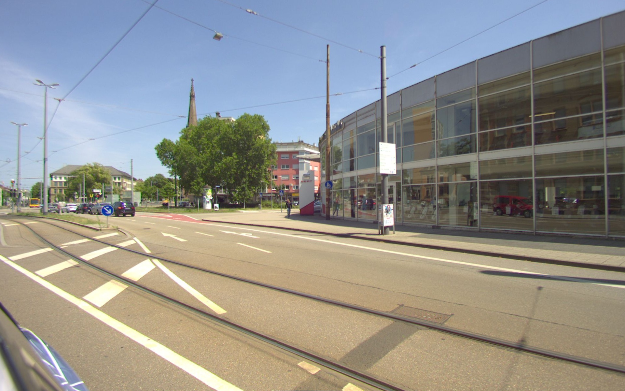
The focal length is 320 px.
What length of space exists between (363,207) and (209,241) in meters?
12.9

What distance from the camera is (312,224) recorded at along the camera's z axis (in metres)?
19.6

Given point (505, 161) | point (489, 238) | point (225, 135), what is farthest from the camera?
point (225, 135)

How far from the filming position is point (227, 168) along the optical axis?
199ft

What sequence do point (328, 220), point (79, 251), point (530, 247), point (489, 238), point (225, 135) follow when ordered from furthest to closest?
1. point (225, 135)
2. point (328, 220)
3. point (489, 238)
4. point (79, 251)
5. point (530, 247)

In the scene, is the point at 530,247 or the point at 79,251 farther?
the point at 79,251

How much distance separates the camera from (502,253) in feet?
28.6

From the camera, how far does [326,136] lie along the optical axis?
921 inches

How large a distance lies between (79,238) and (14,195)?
45797 millimetres

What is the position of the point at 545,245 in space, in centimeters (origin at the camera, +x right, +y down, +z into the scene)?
(673, 141, 922)

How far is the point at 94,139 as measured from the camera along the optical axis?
22270 mm

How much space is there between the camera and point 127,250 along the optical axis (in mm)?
9900

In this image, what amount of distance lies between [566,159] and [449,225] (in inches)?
196

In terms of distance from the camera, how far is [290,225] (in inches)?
774

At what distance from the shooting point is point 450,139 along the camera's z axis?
1585cm

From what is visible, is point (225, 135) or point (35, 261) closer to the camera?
point (35, 261)

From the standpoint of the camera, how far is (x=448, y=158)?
1481 cm

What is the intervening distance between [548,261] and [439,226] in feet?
25.0

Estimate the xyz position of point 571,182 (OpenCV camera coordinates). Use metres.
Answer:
(21.83, -0.98, 26.88)

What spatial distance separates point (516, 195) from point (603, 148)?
2127cm

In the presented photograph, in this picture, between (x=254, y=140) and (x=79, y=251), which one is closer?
(x=79, y=251)

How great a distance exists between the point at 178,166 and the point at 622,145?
70947 mm

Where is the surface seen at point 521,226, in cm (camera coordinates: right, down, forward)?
(813, 118, 1236)
